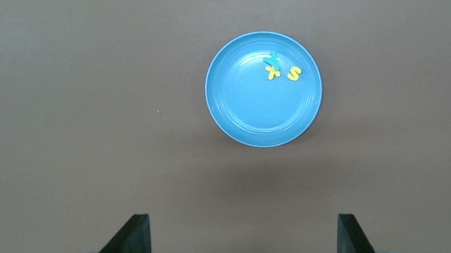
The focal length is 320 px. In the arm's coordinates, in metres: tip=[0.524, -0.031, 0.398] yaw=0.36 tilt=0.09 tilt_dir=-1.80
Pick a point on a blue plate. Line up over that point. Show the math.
Blue plate: at (261, 111)
Where the gripper would land: (271, 98)
Gap right in the image ≈ -0.018 m
Gap up in the image ≈ -0.022 m
Image right, in the arm's axes = (cos(yaw), sin(yaw)) = (cos(0.36), sin(0.36)) = (0.936, 0.352)
Image up, in the arm's axes = (-sin(yaw), cos(yaw)) = (-0.352, 0.936)
Move = gap right × image right + gap up × image up = -0.018 × (0.936, 0.352) + (-0.022) × (-0.352, 0.936) = (-0.009, -0.027) m
Goal = tip + move = (0.524, -0.031) + (-0.009, -0.027) = (0.515, -0.058) m
Length of the move = √((-0.009)² + (-0.027)²) = 0.028 m
Lined up already (within 0.02 m)? 0.028 ≥ 0.02, so no
